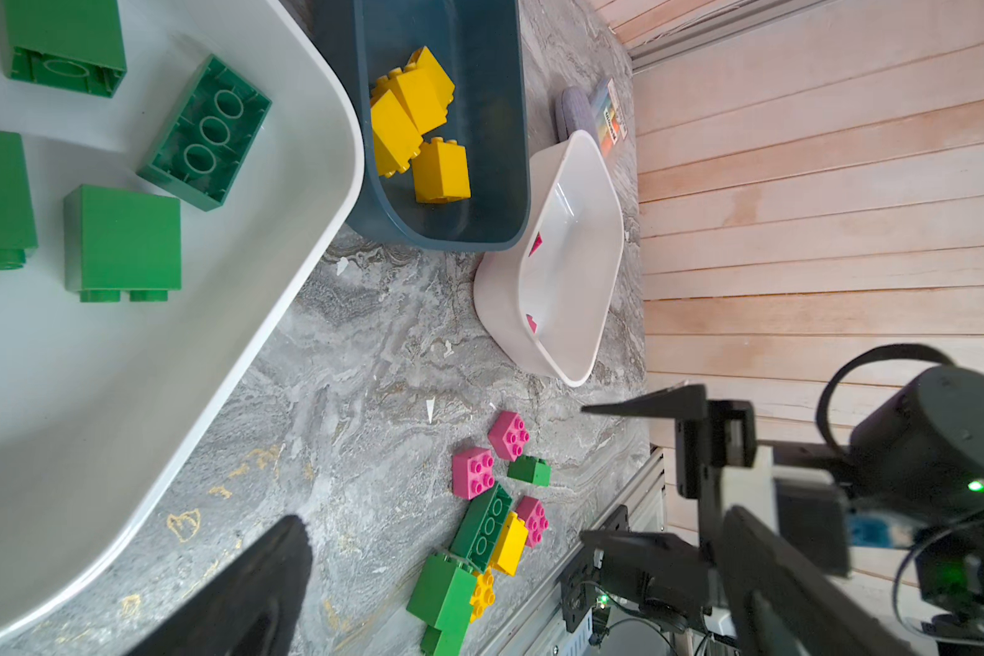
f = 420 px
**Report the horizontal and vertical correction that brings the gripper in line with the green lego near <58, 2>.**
Left 169 mm and up 110 mm.

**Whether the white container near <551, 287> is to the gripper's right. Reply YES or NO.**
YES.

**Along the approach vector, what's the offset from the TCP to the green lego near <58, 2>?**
129 mm.

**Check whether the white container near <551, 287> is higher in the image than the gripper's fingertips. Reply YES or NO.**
YES.

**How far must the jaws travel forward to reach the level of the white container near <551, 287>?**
392 mm.

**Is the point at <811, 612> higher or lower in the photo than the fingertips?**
Lower.

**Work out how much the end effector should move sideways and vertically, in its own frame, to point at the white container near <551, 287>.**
Right 54 mm and down 131 mm.

